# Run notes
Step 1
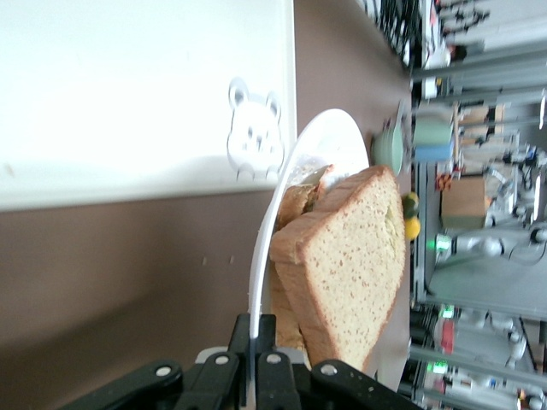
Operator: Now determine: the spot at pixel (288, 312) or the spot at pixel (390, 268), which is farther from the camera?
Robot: the spot at pixel (390, 268)
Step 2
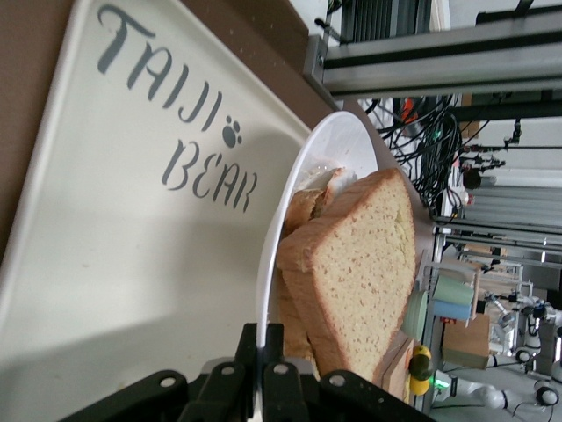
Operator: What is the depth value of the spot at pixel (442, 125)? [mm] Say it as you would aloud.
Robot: nine hundred one millimetres
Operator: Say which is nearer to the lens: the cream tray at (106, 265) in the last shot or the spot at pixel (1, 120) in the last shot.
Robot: the spot at pixel (1, 120) in the last shot
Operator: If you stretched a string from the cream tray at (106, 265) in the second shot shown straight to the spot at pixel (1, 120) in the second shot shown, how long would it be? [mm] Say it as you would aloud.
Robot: seventy millimetres
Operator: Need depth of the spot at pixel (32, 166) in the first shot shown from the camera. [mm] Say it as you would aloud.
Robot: one hundred eighty-one millimetres
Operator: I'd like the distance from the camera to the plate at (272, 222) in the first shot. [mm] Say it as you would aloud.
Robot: one hundred fifty-six millimetres
